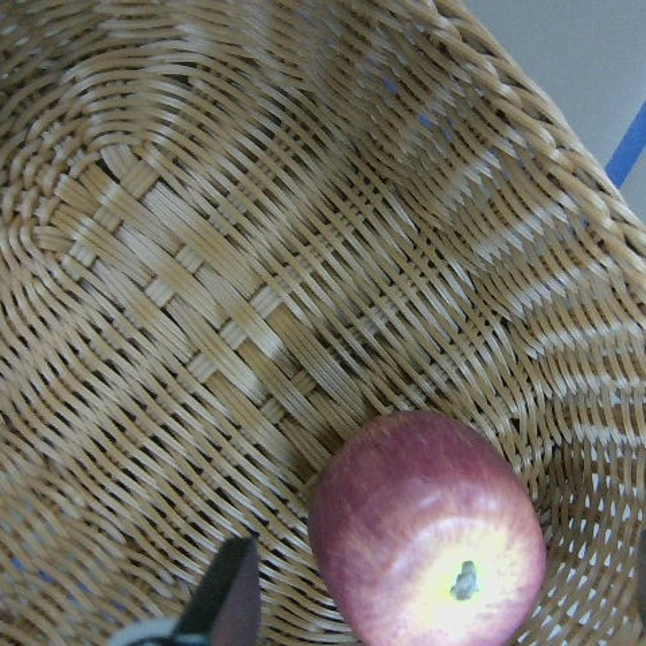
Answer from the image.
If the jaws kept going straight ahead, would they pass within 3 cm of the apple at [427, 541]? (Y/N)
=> Y.
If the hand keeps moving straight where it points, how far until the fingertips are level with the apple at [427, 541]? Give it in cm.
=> Around 2.7 cm to go.
